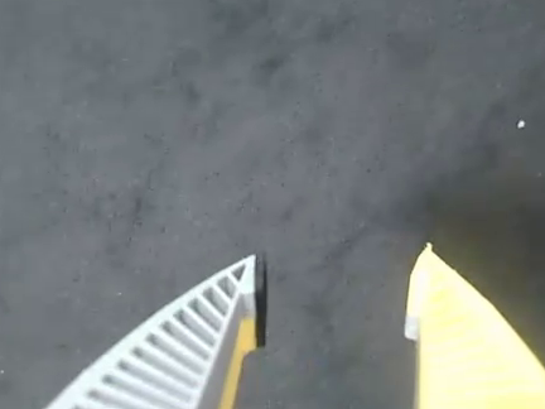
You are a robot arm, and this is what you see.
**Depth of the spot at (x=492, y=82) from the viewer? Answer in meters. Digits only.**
0.157

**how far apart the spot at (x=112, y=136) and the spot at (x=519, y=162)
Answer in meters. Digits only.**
0.128

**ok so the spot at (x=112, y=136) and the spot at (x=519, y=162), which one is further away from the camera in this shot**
spot at (x=112, y=136)

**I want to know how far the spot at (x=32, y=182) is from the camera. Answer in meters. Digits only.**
0.205

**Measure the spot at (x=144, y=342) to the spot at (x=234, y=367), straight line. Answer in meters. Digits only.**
0.017

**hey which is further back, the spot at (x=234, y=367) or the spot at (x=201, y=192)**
spot at (x=201, y=192)

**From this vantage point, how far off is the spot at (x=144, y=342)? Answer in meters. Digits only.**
0.099

